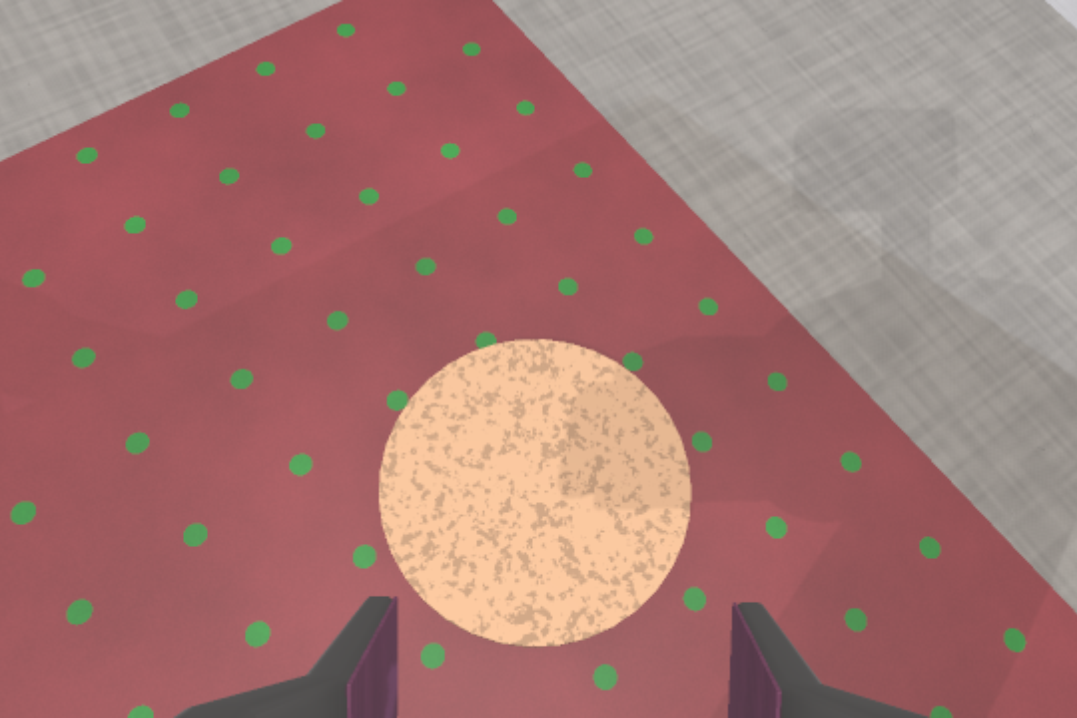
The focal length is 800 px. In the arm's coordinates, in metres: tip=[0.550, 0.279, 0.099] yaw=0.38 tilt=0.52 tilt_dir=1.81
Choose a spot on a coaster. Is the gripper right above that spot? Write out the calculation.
Coaster: at (535, 493)
Where the gripper would land: (535, 674)
Error right in the image ≈ -0.002 m
Error up in the image ≈ 0.050 m
Image right, in the arm's axes = (cos(yaw), sin(yaw)) = (cos(0.38), sin(0.38)) = (0.929, 0.371)
Image up, in the arm's axes = (-sin(yaw), cos(yaw)) = (-0.371, 0.929)
Move = error right × image right + error up × image up = -0.002 × (0.929, 0.371) + 0.050 × (-0.371, 0.929) = (-0.020, 0.046) m
Target = tip + move = (0.550, 0.279) + (-0.020, 0.046) = (0.530, 0.325) m
Distance to move = √((-0.020)² + 0.046²) = 0.050 m
Lined up (within 0.02 m)? 0.050 ≥ 0.02, so no
